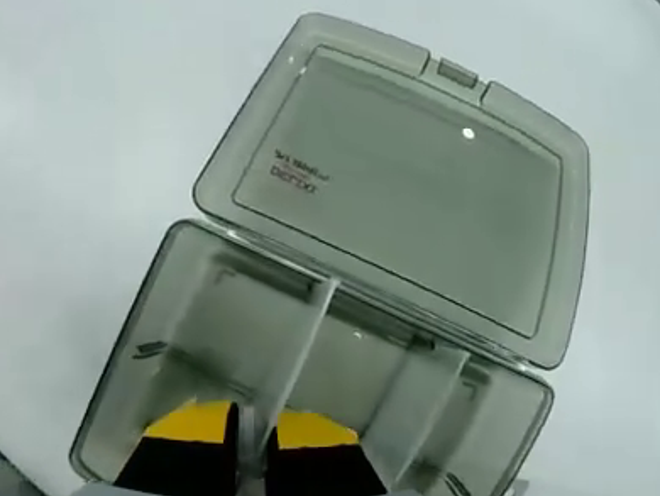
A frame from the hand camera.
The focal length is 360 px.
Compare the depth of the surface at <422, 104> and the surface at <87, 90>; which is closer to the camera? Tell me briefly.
Should be the surface at <422, 104>.
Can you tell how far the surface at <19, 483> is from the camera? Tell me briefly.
Estimated at 13.4 centimeters.
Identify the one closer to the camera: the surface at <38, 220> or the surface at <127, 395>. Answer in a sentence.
The surface at <127, 395> is nearer.
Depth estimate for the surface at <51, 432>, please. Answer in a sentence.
I'd estimate 13.8 centimeters.
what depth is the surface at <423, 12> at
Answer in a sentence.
I'd estimate 19.3 centimeters.
